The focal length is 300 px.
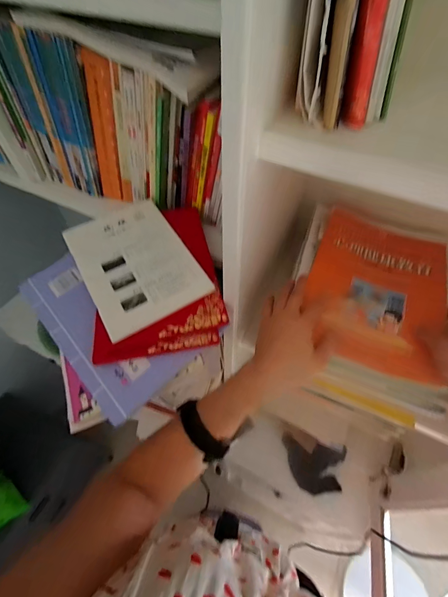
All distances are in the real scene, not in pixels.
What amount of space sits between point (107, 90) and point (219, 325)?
35.3 centimetres

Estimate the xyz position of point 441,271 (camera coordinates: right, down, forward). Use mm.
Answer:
(323, -42, 430)

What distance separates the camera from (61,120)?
45.1 centimetres

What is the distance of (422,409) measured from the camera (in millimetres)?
376

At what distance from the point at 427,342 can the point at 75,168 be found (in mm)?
606

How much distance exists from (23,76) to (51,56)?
90 millimetres

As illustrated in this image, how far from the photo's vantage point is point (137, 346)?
15.07 inches

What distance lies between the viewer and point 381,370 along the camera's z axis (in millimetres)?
371

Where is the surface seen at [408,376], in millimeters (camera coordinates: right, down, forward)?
(222, 91, 361)

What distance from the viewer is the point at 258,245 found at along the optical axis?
1.867 ft

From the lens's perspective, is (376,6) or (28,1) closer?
(376,6)

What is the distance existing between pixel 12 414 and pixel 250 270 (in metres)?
1.212

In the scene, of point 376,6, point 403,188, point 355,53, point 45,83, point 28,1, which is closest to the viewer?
point 376,6

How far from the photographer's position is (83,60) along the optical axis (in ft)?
1.197

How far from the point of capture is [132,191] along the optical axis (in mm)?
533

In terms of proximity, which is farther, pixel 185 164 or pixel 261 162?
pixel 261 162

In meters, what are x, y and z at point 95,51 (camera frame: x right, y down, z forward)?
(-0.157, -0.307, 0.349)

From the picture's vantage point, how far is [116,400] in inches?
14.92

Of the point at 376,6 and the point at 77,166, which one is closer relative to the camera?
the point at 376,6

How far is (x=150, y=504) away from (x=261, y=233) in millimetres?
435

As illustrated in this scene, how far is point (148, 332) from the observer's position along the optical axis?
0.382 metres

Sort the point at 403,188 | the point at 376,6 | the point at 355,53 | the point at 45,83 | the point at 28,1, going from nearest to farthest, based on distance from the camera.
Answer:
the point at 376,6 → the point at 355,53 → the point at 28,1 → the point at 45,83 → the point at 403,188

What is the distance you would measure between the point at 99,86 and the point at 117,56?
58 millimetres
